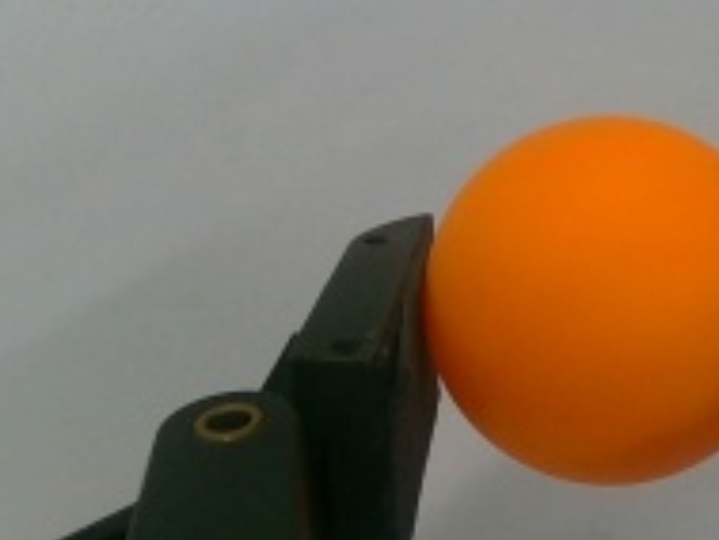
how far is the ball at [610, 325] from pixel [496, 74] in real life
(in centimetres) Estimated: 13.8cm.
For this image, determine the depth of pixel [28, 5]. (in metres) Pixel [28, 5] sits about 0.218m away.
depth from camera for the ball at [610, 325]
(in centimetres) Around 7.9cm.
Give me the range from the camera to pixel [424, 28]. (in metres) Close to 0.213m.
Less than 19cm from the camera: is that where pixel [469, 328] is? yes
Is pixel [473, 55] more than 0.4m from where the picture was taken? no
